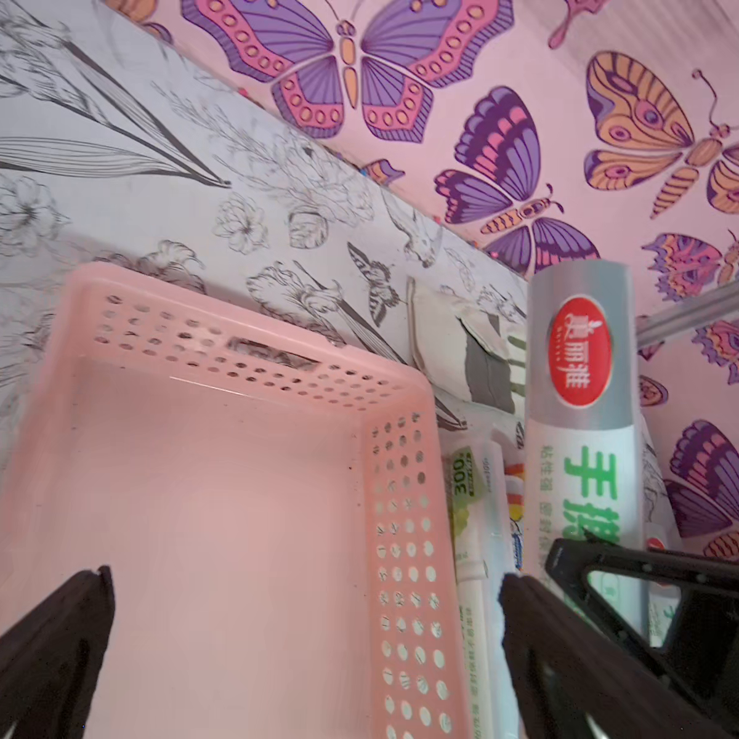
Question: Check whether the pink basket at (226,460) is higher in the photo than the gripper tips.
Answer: Yes.

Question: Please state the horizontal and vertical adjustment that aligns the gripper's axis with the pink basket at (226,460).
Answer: Move the gripper 5.8 centimeters to the left and 10.3 centimeters down.

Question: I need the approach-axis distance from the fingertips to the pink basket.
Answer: 17.1 centimeters from the fingertips.

